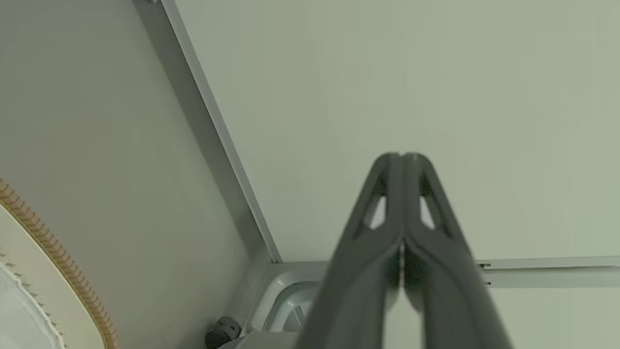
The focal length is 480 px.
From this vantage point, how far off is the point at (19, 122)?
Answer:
I'd estimate 58.7 centimetres.
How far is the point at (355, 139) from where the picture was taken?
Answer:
About 79.0 centimetres.
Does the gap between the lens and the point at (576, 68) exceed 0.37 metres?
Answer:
yes
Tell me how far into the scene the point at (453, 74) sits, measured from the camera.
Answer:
Maybe 67.2 centimetres.
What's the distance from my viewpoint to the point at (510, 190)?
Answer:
I'd estimate 77.5 centimetres.
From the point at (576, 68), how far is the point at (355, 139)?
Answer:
It comes to 35.9 centimetres.
